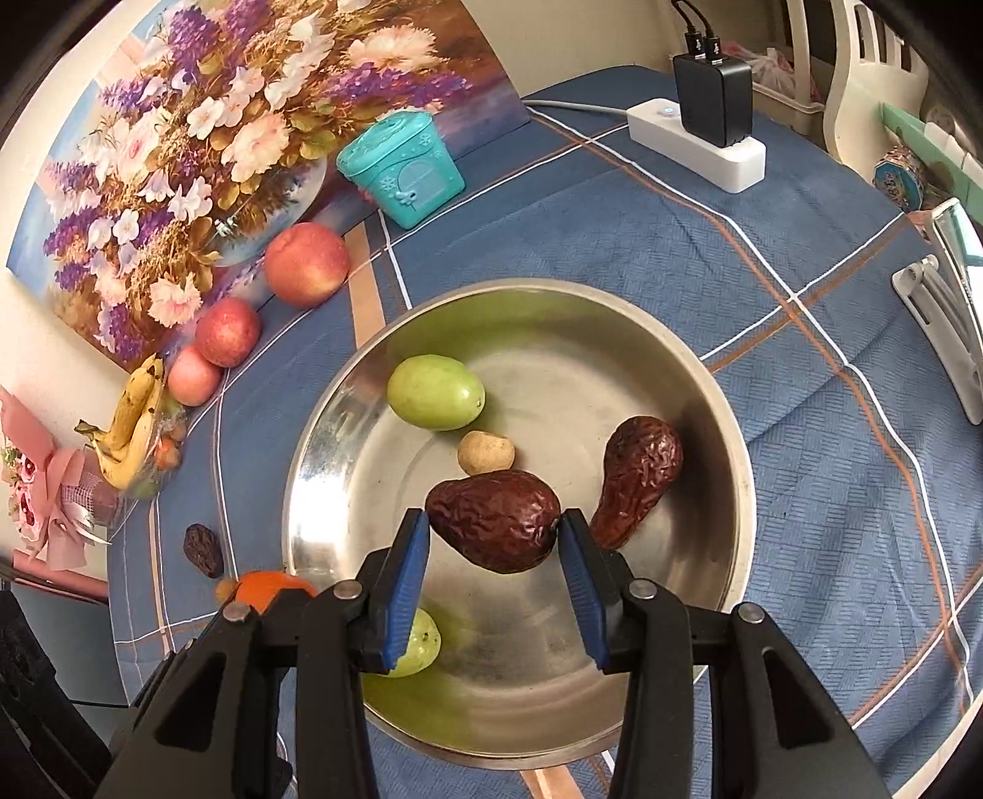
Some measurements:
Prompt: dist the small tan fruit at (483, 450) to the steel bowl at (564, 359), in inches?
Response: Around 2.5 inches.

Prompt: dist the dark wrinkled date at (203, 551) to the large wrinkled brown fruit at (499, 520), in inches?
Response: Around 11.8 inches.

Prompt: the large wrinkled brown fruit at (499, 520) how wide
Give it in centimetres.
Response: Around 3.9 centimetres.

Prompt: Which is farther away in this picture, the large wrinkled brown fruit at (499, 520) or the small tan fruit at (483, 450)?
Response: The small tan fruit.

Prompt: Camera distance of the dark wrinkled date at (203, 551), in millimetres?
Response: Around 244 millimetres.

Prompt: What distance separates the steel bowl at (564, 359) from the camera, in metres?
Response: Around 0.186 metres.

